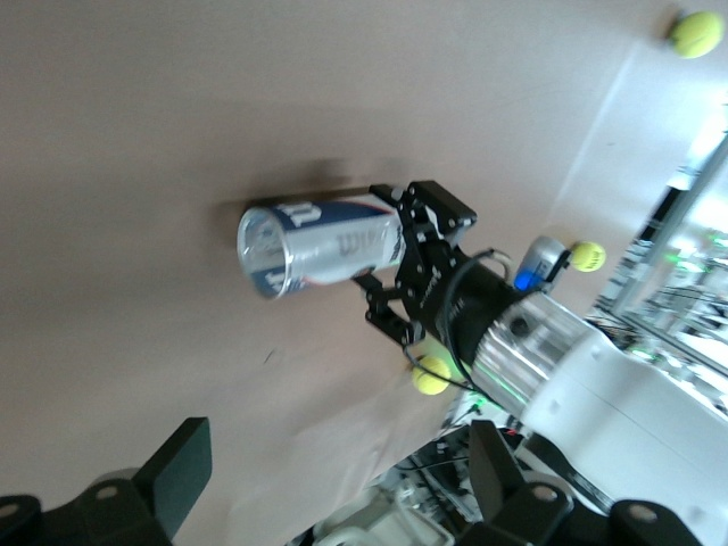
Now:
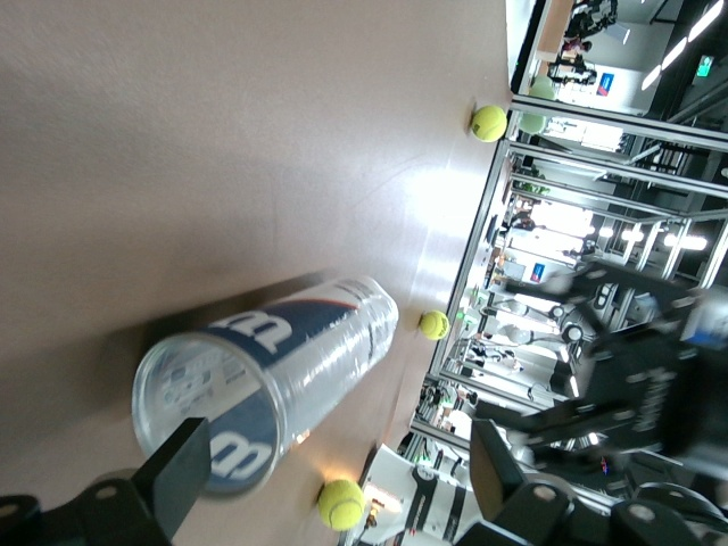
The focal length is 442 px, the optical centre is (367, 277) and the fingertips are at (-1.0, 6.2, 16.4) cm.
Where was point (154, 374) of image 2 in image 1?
[250, 229]
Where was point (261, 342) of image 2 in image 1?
[293, 220]
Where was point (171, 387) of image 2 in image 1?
[262, 239]
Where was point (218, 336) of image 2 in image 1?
[273, 212]
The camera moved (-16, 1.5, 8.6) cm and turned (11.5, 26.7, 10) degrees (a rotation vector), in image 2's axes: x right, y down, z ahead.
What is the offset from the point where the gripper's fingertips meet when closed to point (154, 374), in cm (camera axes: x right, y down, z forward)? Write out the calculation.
In image 1: (250, 229)
Lens distortion: small
With the camera's turn undone = (250, 229) rotated by (-11.5, -26.7, -10) degrees = (-25, 368)
Parallax in x = -25 - 154 = -179 px
Pixels from centre = -25 - 367 = -392 px
Depth = (focal length · move right - pixels from centre · move ahead) / parallax = (442 · (-16) - (-392) · 8.6) / (-179) = (-7072 - (-3371.2)) / (-179) = -3700.8 / (-179) = 20.7 cm
Right of the camera = (x - centre x) · depth / focal length = (154 - 367) · 20.7 / 442 = -10.0 cm
Down from the camera = (y - centre y) · depth / focal length = (374 - 277) · 20.7 / 442 = 4.5 cm
Offset = (right, down, depth) - fingertips = (-10.0, 4.5, 20.7) - (-1.0, 6.2, 16.4) = (-9.0, -1.7, 4.3) cm
Between the fingers? no
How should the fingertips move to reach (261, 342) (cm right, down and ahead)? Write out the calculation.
In image 1: (293, 220)
Lens distortion: small
With the camera's turn undone = (293, 220) rotated by (-11.5, -26.7, -10) degrees = (42, 346)
Parallax in x = 42 - 261 = -219 px
Pixels from centre = 42 - 367 = -325 px
Depth = (focal length · move right - pixels from centre · move ahead) / parallax = (442 · (-16) - (-325) · 8.6) / (-219) = (-7072 - (-2795)) / (-219) = -4277 / (-219) = 19.5 cm
Right of the camera = (x - centre x) · depth / focal length = (261 - 367) · 19.5 / 442 = -4.7 cm
Down from the camera = (y - centre y) · depth / focal length = (342 - 277) · 19.5 / 442 = 2.9 cm
Offset = (right, down, depth) - fingertips = (-4.7, 2.9, 19.5) - (-1.0, 6.2, 16.4) = (-3.7, -3.3, 3.1) cm
Between the fingers? no
